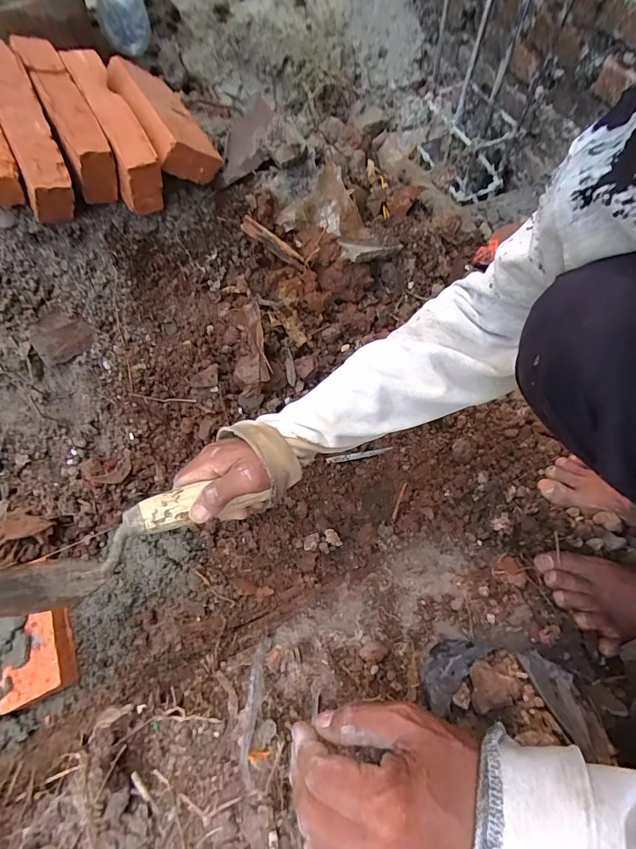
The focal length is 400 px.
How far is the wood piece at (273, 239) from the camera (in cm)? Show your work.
Opposite edges: (242, 221), (305, 266)
Actual size ~ 11.2 cm
Apparent size = sqrt((305 - 242)**2 + (266 - 221)**2) = 77 px
Depth = focal length * actual size / apparent size = 400 * 11.2 / 77 = 58.2 cm
